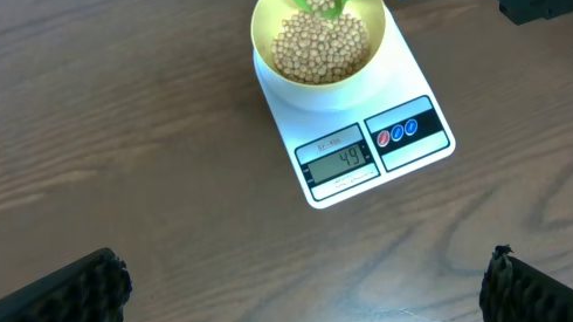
1. At what distance from the camera does the surface at [2, 185] appear?
a) 42.5 centimeters b) 190.3 centimeters c) 20.1 centimeters d) 90.0 centimeters
a) 42.5 centimeters
2. Do you think the surface at [338, 144] or the surface at [13, 97] is closer to the camera?
a) the surface at [338, 144] b) the surface at [13, 97]
a) the surface at [338, 144]
3. What's the range from the camera to the surface at [287, 111]?
a) 106.9 centimeters b) 37.2 centimeters c) 63.0 centimeters d) 181.3 centimeters
b) 37.2 centimeters
4. Please tell me the depth of the surface at [110, 186] as seen from the camera.
a) 14.0 centimeters b) 8.2 centimeters c) 23.8 centimeters d) 40.7 centimeters
d) 40.7 centimeters
5. How far off is the surface at [22, 281] from whoever took this picture?
a) 39.8 centimeters b) 86.8 centimeters
a) 39.8 centimeters
6. How far off is the surface at [166, 216] from whoever took this picture?
a) 84.9 centimeters b) 18.1 centimeters c) 39.2 centimeters
c) 39.2 centimeters
7. How far is the surface at [338, 144] away from the surface at [166, 216]?
a) 18.7 centimeters b) 12.6 centimeters
a) 18.7 centimeters
8. Can you estimate how far the surface at [13, 97] is from the surface at [22, 281]?
a) 4.5 centimeters b) 20.6 centimeters c) 43.8 centimeters d) 9.6 centimeters
b) 20.6 centimeters
